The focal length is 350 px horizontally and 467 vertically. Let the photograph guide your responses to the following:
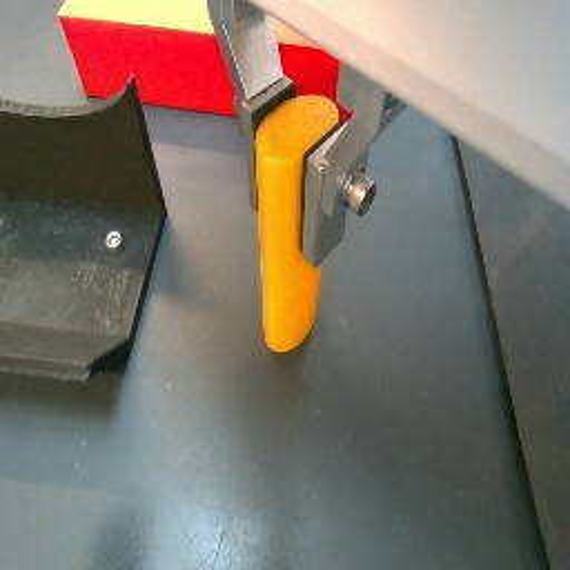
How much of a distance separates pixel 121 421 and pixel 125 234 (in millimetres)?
88

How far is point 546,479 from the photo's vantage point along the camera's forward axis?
159 mm

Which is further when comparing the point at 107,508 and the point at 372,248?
the point at 372,248

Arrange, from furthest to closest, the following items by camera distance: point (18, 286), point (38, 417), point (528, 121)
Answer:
point (18, 286) → point (38, 417) → point (528, 121)

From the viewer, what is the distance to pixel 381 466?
171 mm

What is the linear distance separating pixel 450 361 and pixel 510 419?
36 millimetres

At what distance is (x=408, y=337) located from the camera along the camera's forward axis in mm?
202

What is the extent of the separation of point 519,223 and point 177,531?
0.228 meters

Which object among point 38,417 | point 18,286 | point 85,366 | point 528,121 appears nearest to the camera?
point 528,121

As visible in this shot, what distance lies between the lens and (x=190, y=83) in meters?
0.266

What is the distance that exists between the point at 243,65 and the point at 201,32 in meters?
0.144

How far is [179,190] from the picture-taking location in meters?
0.244

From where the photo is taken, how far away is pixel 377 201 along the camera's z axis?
24.7cm

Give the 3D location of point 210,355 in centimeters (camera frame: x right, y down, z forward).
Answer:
(-3.8, 2.9, 19.3)

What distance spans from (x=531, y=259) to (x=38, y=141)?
28.6 cm

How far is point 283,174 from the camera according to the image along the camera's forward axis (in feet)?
0.411

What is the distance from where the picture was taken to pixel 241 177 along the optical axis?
252 millimetres

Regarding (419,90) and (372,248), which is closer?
(419,90)

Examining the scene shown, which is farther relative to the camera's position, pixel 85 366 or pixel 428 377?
pixel 428 377

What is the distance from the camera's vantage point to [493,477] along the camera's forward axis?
0.560 ft

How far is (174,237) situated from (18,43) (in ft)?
0.780

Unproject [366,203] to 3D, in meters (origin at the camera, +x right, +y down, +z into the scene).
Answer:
(0.028, -0.020, 0.112)

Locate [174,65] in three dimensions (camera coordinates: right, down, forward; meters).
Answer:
(-0.078, -0.123, 0.258)
